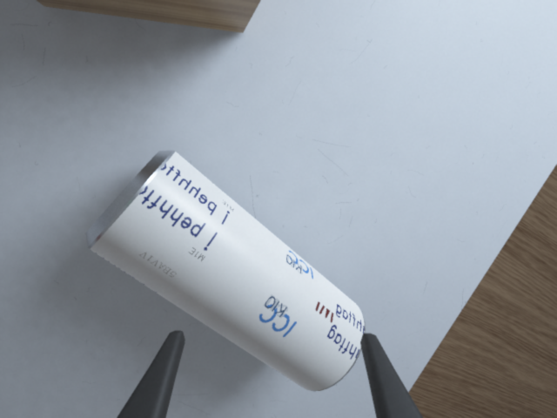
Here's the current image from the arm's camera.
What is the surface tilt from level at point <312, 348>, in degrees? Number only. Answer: 2
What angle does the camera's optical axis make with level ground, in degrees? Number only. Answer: 70
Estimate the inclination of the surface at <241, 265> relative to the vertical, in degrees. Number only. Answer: 65
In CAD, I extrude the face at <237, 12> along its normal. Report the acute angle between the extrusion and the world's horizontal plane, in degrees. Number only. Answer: 0
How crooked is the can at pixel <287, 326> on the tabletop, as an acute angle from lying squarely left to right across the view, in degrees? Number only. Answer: 44
